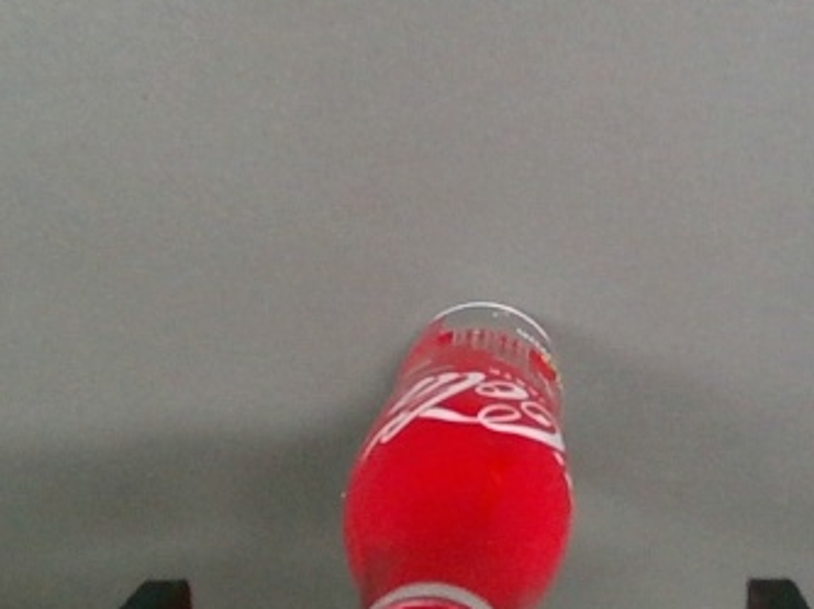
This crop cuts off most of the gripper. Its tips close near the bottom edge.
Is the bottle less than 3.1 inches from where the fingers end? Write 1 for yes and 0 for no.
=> 1
